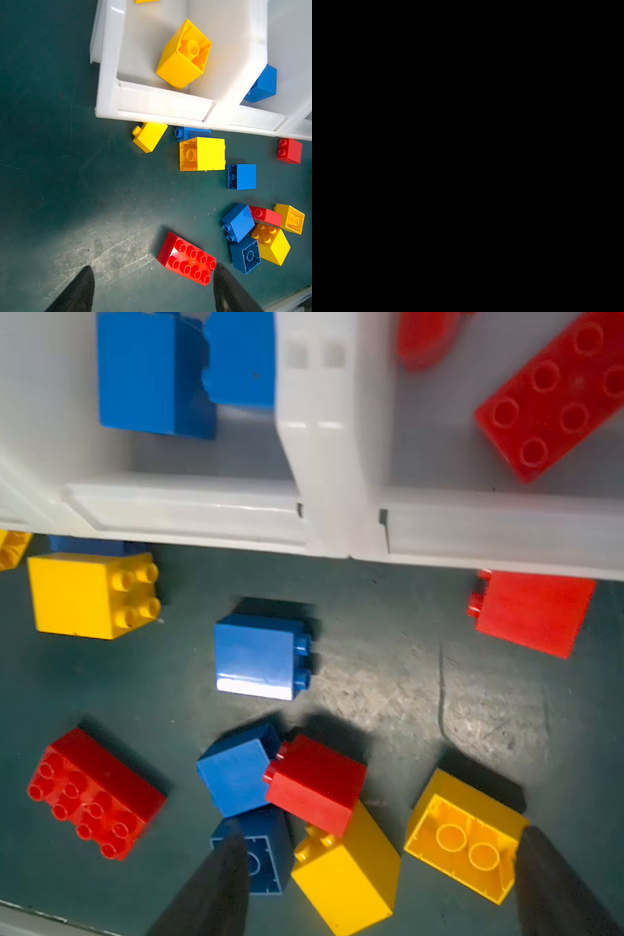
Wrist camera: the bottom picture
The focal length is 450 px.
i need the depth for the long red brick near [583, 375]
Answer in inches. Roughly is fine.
5 inches.

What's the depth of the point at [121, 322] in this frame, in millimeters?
169 millimeters.

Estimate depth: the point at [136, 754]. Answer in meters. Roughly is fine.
0.27 meters.

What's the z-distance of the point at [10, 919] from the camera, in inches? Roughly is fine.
13 inches.

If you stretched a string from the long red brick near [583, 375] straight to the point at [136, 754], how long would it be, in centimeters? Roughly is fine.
27 centimeters.

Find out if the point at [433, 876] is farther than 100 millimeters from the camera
Yes.

